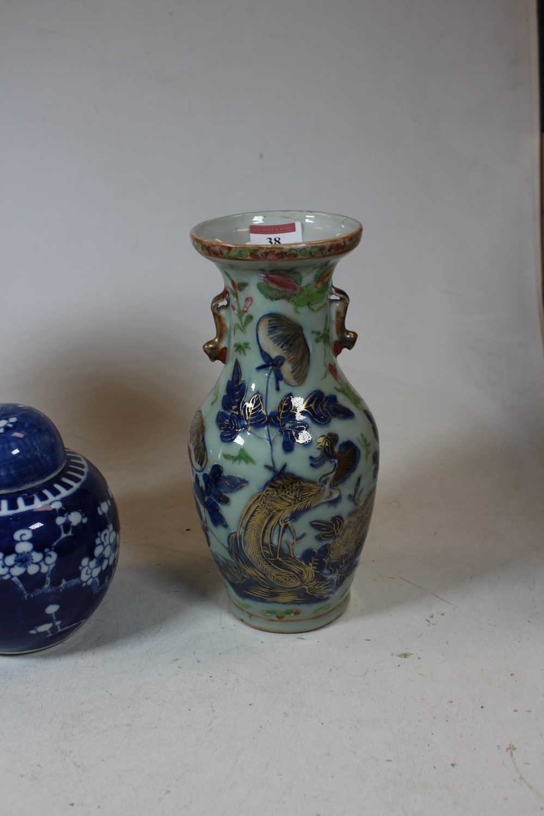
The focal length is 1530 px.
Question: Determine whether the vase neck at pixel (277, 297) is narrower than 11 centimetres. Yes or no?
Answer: yes

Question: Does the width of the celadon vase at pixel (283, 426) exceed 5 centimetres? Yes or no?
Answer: yes

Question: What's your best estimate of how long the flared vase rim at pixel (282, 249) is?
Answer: about 9.8 centimetres

